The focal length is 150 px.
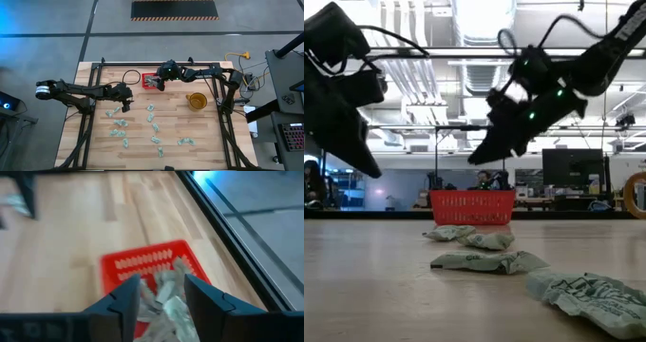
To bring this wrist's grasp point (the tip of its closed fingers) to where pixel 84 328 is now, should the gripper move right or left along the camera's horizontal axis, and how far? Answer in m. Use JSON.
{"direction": "left", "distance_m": 0.026}

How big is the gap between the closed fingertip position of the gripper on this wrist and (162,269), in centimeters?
11.9

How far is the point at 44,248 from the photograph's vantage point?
255mm

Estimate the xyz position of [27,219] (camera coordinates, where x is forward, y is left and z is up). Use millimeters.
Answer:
(293, 235, 69)

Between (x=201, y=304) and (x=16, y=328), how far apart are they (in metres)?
0.072

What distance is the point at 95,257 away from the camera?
9.83 inches

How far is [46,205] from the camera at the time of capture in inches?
12.63

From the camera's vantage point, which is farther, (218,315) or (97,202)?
(97,202)

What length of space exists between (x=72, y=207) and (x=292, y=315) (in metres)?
0.365

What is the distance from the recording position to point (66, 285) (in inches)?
8.62

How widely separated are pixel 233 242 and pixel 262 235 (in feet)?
5.179

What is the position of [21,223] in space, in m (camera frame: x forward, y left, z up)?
(0.285, 0.241, 0.060)

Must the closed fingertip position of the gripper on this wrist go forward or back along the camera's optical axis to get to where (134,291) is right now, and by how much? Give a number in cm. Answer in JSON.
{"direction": "back", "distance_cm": 2.8}

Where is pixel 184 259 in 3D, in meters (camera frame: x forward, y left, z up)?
(0.205, -0.044, -0.005)

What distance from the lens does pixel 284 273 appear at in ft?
4.116

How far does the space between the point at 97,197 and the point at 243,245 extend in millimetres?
314

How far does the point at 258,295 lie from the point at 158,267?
0.497 feet

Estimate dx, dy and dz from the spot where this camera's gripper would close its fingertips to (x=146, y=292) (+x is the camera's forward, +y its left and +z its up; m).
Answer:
(0.090, 0.016, -0.028)

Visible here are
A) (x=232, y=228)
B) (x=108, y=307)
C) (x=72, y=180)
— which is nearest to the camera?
(x=108, y=307)

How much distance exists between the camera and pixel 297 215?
1.738 m

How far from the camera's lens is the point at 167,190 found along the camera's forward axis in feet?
1.253

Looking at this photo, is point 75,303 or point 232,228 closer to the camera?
point 75,303

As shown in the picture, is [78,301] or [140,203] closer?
[78,301]

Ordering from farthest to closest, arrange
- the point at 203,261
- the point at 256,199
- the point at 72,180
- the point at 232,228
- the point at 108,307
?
the point at 256,199
the point at 72,180
the point at 232,228
the point at 203,261
the point at 108,307

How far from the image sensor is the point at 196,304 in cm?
8.5

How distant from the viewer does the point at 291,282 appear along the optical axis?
120.3 cm

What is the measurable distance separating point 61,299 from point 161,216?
0.230 metres
